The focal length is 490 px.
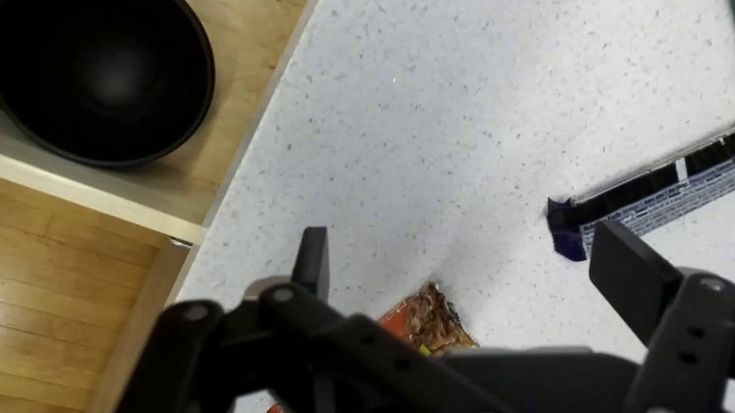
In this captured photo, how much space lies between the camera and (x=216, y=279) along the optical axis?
251mm

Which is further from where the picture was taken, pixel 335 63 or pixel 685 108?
pixel 685 108

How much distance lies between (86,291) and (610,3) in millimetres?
1183

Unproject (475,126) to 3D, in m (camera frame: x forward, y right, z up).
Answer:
(0.258, 0.057, 0.042)

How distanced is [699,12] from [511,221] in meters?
0.15

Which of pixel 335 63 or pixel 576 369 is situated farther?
pixel 335 63

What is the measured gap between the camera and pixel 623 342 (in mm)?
345

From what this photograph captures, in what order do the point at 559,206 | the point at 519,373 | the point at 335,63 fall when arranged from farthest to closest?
the point at 559,206 > the point at 335,63 > the point at 519,373

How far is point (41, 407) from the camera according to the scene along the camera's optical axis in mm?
1187

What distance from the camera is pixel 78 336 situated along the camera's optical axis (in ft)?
3.76

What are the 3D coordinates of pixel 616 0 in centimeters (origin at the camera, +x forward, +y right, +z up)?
(25.3, 13.0, 10.8)

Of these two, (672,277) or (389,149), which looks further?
(389,149)

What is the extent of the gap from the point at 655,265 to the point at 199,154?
32.7cm

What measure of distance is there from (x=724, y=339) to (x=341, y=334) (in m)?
0.07

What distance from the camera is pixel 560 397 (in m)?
0.08

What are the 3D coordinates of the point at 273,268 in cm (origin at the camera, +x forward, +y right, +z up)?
(25.7, -4.9, -3.2)

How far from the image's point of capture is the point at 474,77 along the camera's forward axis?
9.76 inches

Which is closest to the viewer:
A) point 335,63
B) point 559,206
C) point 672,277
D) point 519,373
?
point 519,373

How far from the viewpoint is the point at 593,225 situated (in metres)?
0.28

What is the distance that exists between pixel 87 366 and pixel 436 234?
1.20 meters

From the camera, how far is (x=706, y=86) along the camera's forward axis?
0.29 m

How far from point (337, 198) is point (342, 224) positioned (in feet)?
0.05

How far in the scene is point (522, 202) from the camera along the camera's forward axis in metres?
0.28
